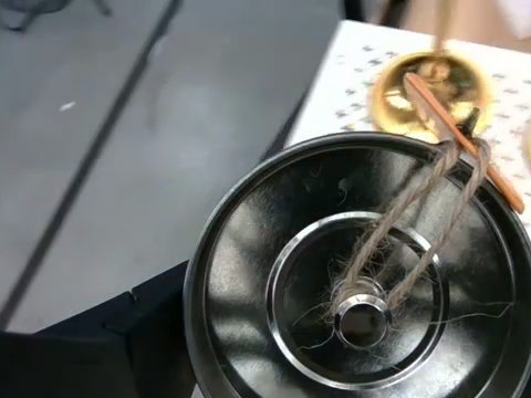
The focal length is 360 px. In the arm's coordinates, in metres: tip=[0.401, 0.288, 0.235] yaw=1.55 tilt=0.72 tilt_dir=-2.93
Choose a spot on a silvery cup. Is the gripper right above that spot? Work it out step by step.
Silvery cup: pixel (365, 265)
Spot straight below the gripper: (346, 265)
Offset right in the image ≈ 0.008 m
Offset up in the image ≈ -0.005 m
Image right, in the arm's axes = (cos(yaw), sin(yaw)) = (cos(1.55), sin(1.55)) = (0.021, 1.000)
Image up, in the arm's axes = (-sin(yaw), cos(yaw)) = (-1.000, 0.021)
Move = offset right * image right + offset up * image up = 0.008 * (0.021, 1.000) + (-0.005) * (-1.000, 0.021) = (0.005, 0.008) m
Goal = tip + move = (0.401, 0.288) + (0.005, 0.008) = (0.406, 0.296) m
Length of the move = sqrt(0.005^2 + 0.008^2) = 0.009 m
Lined up (within 0.02 m)? 0.009 < 0.02, so yes
